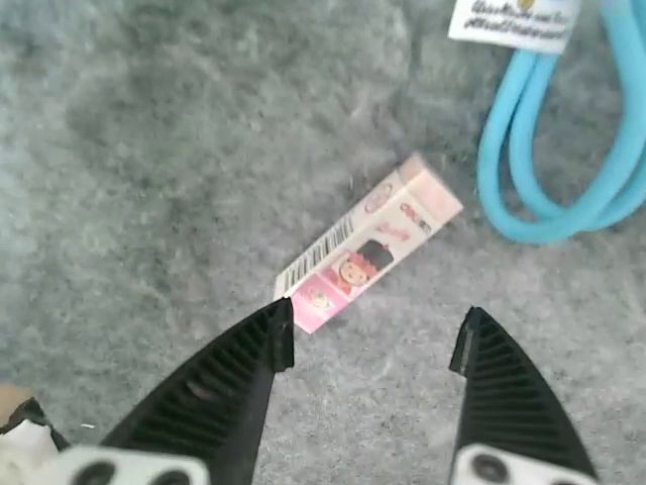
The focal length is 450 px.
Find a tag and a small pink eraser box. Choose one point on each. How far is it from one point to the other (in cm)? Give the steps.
Tag: pixel (539, 25), depth ≈ 11.5 cm
Small pink eraser box: pixel (411, 204), depth ≈ 11.8 cm
Gap in the image plane ≈ 5.5 cm
Depth gap = 11.8 − 11.5 = 0.3 cm
Total distance = √(gap in the image plane² + depth gap²) = √(5.5² + 0.3²) = 5.5 cm
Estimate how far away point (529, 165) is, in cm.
12.9
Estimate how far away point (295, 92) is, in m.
0.12
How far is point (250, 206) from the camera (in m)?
0.14
